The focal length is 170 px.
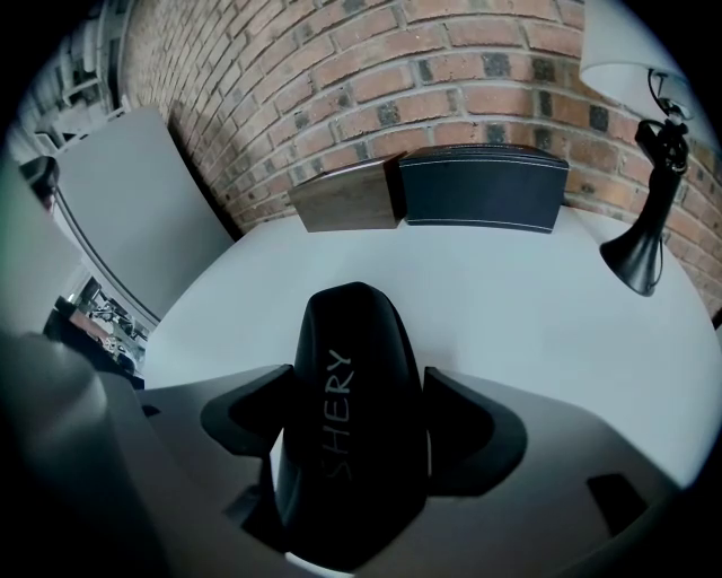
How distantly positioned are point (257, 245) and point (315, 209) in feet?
0.819

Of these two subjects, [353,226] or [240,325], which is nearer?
[240,325]

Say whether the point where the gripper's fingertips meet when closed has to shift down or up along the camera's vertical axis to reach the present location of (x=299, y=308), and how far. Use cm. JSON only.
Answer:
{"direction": "up", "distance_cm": 2.3}

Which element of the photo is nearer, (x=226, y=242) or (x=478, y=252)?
(x=478, y=252)

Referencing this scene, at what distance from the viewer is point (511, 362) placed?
93mm

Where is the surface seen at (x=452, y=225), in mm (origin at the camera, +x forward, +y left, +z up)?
(217, -129, 84)

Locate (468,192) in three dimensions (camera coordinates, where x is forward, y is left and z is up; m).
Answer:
(0.174, -0.131, 0.113)

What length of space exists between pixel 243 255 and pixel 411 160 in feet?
1.529

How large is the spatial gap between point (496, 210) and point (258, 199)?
2.266 ft

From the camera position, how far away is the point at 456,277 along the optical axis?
161mm

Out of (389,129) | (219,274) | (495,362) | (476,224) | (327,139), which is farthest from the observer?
(219,274)

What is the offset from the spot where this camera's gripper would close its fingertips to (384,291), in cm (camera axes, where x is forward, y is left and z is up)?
(7.2, -3.0, 4.5)

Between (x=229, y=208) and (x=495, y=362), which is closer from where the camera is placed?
(x=495, y=362)

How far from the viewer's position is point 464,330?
124 mm

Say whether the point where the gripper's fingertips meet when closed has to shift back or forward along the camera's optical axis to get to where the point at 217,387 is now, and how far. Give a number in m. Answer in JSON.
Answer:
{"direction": "back", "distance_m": 0.046}

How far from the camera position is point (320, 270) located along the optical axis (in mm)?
242

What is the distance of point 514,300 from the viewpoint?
12.2 centimetres

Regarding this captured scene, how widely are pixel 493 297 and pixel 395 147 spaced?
1.023 feet

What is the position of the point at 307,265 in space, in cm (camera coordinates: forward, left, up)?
(26.2, 8.7, 3.0)

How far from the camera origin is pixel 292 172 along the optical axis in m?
0.398

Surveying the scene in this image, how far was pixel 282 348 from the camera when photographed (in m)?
0.166

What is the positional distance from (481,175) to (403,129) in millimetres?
188

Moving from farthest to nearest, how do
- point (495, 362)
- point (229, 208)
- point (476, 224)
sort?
point (229, 208) → point (476, 224) → point (495, 362)

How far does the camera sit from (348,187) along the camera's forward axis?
0.236 metres

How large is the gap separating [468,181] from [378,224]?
144 millimetres

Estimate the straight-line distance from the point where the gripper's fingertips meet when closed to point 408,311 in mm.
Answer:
75

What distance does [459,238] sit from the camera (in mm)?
198
